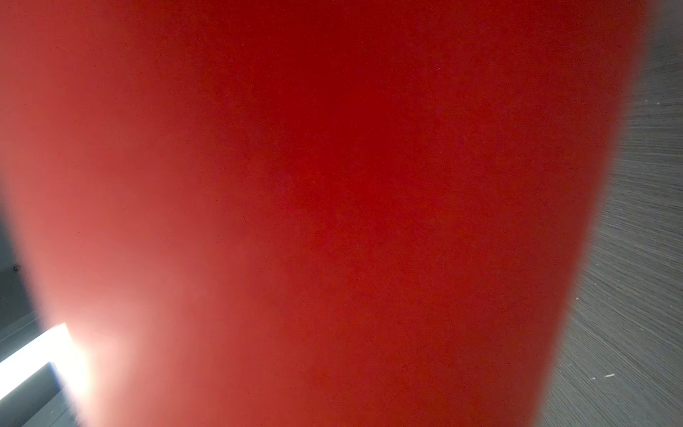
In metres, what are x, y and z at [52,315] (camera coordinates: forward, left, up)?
(0.131, 0.153, -0.052)

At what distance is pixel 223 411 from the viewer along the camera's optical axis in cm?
7.4

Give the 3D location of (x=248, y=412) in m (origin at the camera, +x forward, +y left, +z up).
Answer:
(0.106, 0.036, -0.081)

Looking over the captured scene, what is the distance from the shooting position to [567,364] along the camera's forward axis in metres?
0.30

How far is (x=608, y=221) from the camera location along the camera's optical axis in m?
0.30

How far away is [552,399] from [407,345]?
1.149 feet

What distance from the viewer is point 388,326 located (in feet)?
0.38

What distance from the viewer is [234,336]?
111 millimetres

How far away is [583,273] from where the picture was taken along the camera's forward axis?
31.2cm

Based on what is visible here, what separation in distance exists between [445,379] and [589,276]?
30.7 centimetres

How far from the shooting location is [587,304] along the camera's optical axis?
0.30m

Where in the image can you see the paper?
(333, 185)

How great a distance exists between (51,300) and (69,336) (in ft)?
0.07

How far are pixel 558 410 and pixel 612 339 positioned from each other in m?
0.11

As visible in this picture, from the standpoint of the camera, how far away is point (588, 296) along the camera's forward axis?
0.982 ft
